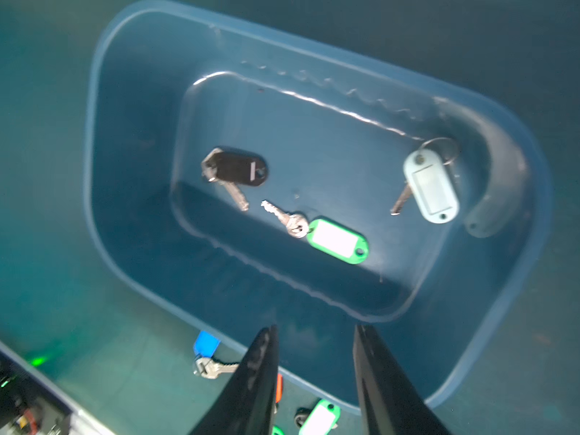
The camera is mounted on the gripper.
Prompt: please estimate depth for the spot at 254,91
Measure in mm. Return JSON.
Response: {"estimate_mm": 185}

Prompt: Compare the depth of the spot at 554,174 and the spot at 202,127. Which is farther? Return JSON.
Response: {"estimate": "spot at 202,127"}

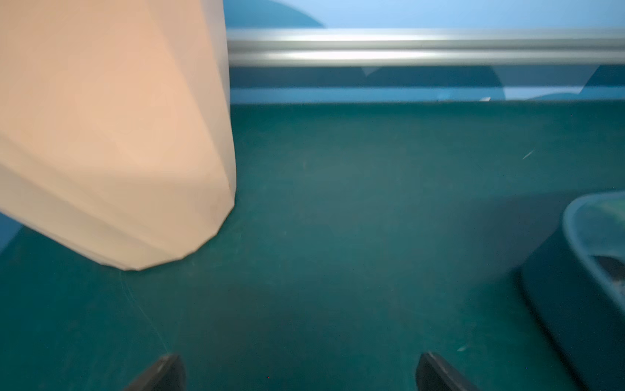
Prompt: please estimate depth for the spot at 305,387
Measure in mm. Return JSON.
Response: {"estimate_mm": 155}

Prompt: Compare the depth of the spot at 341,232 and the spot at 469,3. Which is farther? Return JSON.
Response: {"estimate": "spot at 469,3"}

